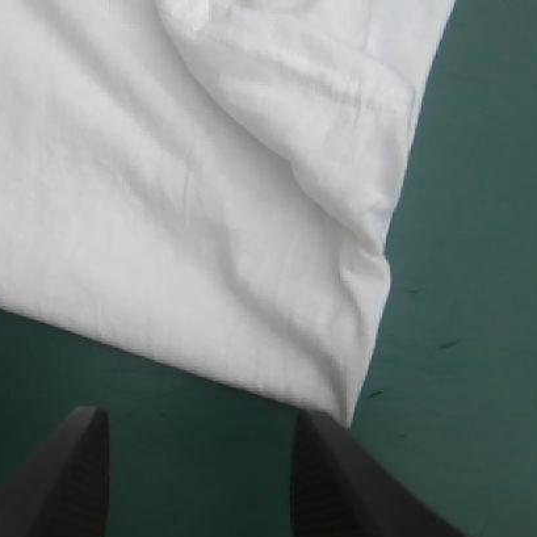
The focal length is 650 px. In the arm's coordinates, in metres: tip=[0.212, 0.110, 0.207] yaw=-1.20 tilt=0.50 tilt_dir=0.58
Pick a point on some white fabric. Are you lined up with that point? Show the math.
White fabric: at (163, 177)
Spot straight below the gripper: (230, 410)
Gap right in the picture ≈ -0.027 m
Gap up in the picture ≈ 0.088 m
Picture right, in the arm's axes = (cos(yaw), sin(yaw)) = (cos(-1.20), sin(-1.20)) = (0.362, -0.932)
Picture up, in the arm's axes = (-sin(yaw), cos(yaw)) = (0.932, 0.362)
Move = gap right * picture right + gap up * picture up = -0.027 * (0.362, -0.932) + 0.088 * (0.932, 0.362) = (0.072, 0.057) m
Target = tip + move = (0.212, 0.110) + (0.072, 0.057) = (0.284, 0.167) m
Length of the move = sqrt(0.072^2 + 0.057^2) = 0.092 m
Lined up (within 0.02 m)? 0.092 >= 0.02, so no
